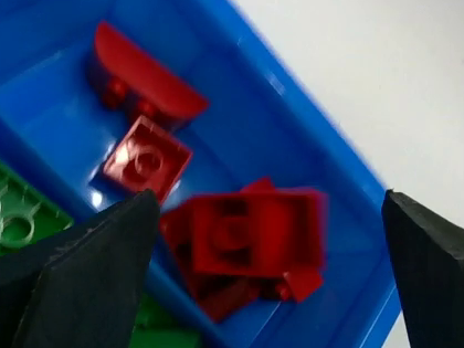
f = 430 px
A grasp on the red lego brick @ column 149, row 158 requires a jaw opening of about 3.2 centimetres.
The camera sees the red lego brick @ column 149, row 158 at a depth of 20.6 centimetres.
